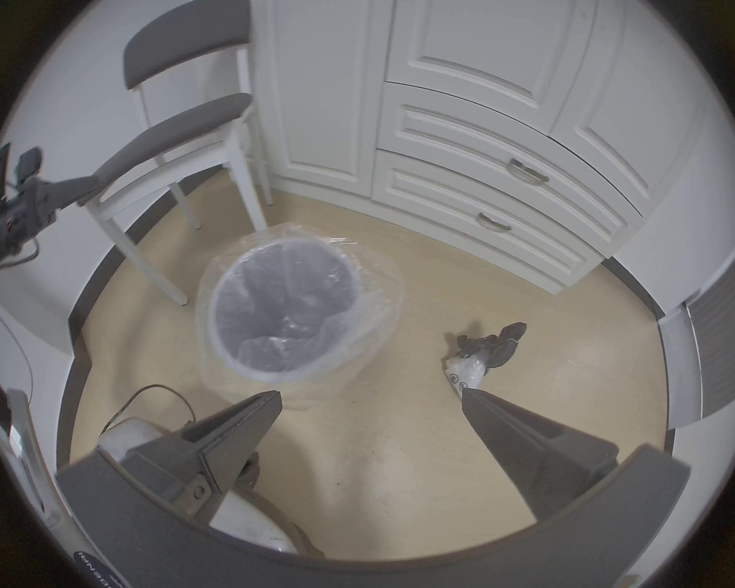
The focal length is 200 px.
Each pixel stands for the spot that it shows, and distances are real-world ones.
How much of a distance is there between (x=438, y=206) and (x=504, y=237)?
9.16 inches

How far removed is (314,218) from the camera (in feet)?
2.280

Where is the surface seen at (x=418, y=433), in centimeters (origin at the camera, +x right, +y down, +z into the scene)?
(11.7, 31.1, 38.4)

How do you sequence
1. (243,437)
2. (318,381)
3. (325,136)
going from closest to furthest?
(243,437), (318,381), (325,136)

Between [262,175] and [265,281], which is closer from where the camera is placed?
[265,281]

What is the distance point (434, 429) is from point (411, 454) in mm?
77

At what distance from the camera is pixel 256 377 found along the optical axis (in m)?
0.211

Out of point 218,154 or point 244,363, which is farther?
point 218,154

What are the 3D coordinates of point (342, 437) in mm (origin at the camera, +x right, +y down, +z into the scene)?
(-52, 309, 371)

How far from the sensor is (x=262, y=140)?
57.1 centimetres

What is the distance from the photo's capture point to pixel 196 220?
62.6 centimetres

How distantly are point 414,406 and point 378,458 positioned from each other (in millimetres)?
142

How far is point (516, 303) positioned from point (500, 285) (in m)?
0.081

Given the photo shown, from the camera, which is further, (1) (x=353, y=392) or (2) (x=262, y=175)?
(2) (x=262, y=175)

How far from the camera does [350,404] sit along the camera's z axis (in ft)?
1.342

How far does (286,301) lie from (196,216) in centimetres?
78.7

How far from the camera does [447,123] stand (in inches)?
14.13

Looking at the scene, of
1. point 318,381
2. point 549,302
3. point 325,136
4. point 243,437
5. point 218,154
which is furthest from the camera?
point 549,302

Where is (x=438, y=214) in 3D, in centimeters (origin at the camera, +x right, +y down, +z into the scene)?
(22.7, -25.3, 58.7)

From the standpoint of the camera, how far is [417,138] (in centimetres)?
42.0

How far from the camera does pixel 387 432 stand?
0.382 metres

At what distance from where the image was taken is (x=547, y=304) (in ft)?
1.917

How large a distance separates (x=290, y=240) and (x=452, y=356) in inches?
18.15
